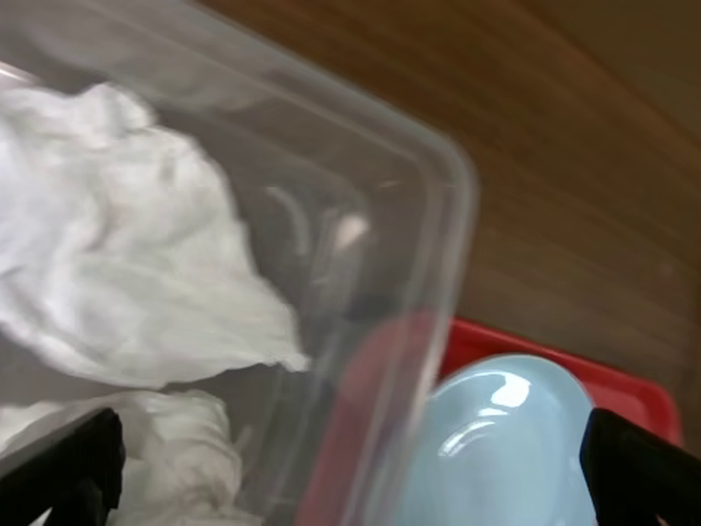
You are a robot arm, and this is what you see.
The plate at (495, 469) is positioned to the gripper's right.
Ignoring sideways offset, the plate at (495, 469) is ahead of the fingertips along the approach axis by 146 mm.
